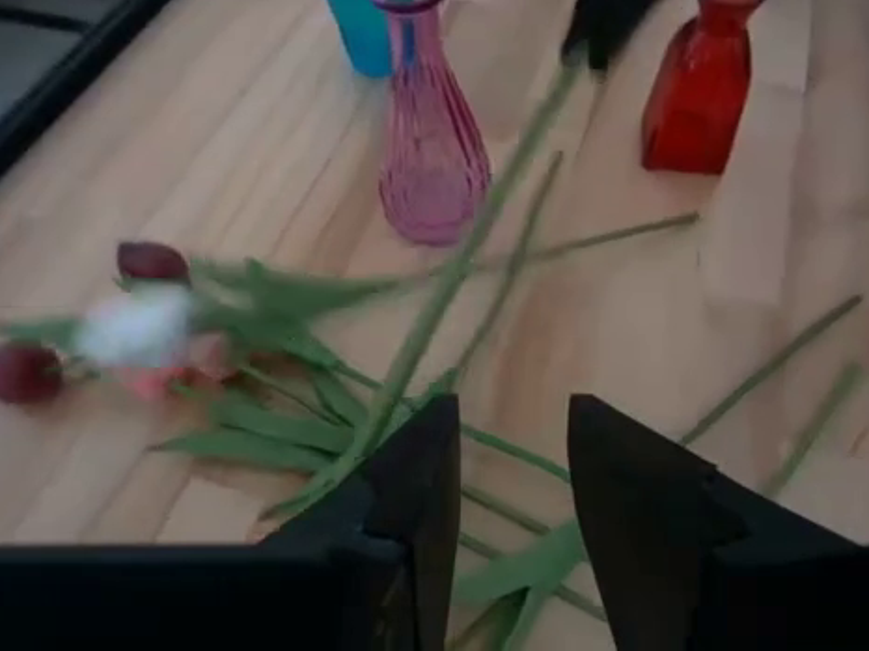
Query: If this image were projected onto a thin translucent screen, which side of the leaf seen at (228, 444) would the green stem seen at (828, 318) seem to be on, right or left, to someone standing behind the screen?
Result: left
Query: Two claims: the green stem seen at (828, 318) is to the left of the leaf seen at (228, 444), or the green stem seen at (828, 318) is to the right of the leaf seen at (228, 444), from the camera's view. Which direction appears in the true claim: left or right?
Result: right
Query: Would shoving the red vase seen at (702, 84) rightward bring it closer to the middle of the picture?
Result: no
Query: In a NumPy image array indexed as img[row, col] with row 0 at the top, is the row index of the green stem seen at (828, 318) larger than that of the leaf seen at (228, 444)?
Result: no
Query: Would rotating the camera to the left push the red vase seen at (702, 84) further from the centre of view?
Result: yes
